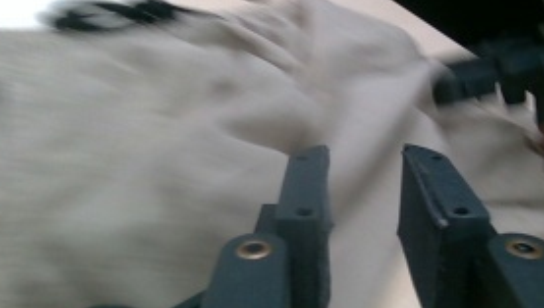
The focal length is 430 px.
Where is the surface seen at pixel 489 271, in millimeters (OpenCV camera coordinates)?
(35, 19, 64)

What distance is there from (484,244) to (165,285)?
5.68 inches

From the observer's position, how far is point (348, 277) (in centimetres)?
21.0

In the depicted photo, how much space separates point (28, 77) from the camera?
264mm

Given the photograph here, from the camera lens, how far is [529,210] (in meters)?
0.313

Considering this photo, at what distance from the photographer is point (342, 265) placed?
0.697 ft

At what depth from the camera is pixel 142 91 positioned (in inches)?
10.52

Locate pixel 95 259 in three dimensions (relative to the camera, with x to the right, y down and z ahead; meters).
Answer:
(-0.071, 0.043, 0.183)

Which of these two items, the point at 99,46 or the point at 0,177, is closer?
the point at 0,177

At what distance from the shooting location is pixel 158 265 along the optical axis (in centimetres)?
18.5

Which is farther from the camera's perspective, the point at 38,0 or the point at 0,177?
the point at 38,0

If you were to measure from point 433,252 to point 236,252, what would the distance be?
0.036m

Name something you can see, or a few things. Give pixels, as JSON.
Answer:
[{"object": "cloth", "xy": [105, 146]}]

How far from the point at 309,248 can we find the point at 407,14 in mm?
587

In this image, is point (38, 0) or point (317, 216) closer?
point (317, 216)

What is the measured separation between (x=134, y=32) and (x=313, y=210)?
283 millimetres

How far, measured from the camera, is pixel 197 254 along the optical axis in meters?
0.188

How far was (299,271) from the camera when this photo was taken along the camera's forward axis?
0.250ft
